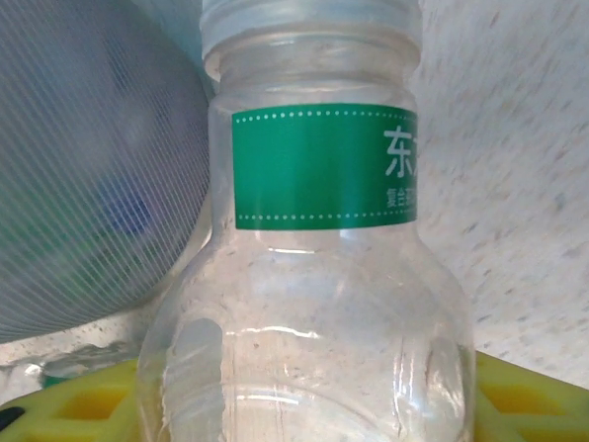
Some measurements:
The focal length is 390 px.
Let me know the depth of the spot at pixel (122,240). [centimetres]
Depth: 18.1 centimetres.
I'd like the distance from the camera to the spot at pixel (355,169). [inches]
Looks like 2.7 inches.
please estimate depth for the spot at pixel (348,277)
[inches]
I'd estimate 2.6 inches.
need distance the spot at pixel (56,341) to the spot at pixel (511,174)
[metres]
0.318 metres or so.
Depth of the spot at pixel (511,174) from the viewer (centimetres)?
19.6 centimetres.
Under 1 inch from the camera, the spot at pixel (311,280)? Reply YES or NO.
NO.
